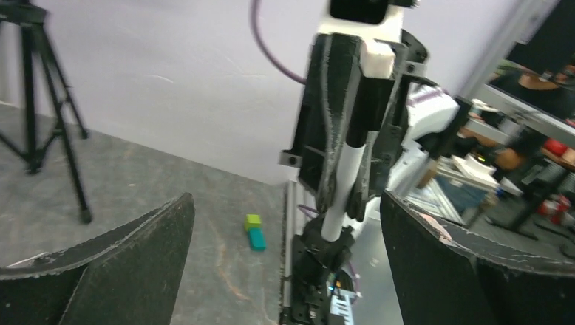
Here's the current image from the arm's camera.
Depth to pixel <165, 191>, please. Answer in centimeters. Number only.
66.7

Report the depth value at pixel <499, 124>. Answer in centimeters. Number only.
87.7

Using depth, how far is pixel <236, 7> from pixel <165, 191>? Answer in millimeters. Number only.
407

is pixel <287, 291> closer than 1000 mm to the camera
yes

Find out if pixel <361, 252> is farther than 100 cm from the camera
no

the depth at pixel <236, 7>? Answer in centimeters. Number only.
64.6

